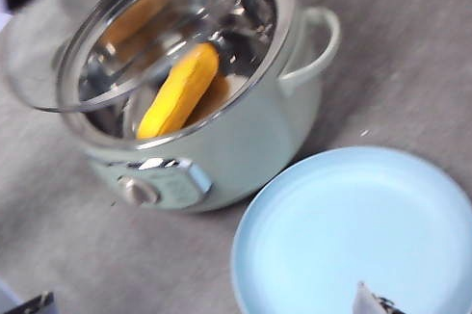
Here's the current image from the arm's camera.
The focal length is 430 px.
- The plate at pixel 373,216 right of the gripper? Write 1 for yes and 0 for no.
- 1
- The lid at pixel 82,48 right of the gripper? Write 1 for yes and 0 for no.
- 0
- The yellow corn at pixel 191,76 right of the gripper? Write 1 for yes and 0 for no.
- 0
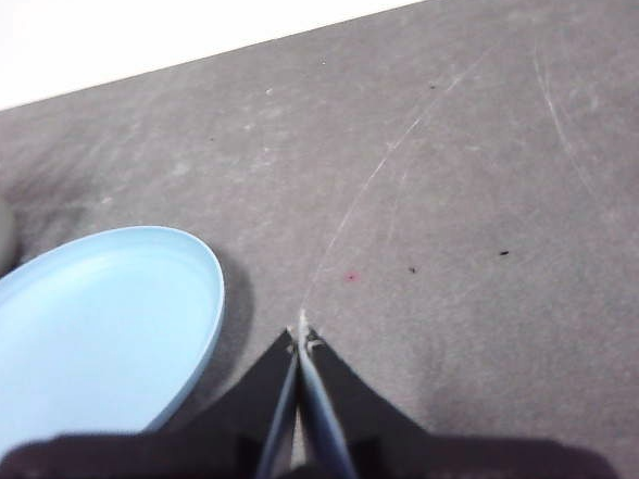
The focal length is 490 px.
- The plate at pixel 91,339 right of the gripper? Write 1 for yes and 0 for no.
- 0
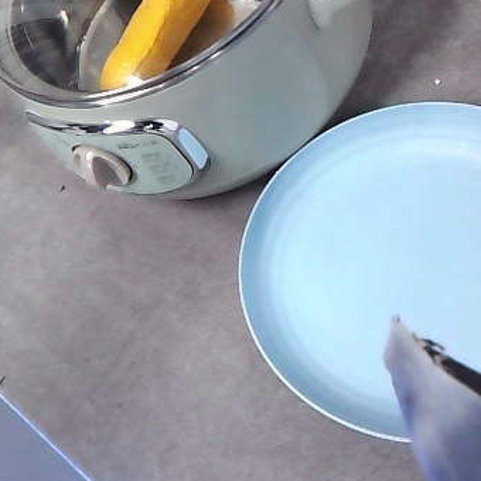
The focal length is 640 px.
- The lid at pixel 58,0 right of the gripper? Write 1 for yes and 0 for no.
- 0
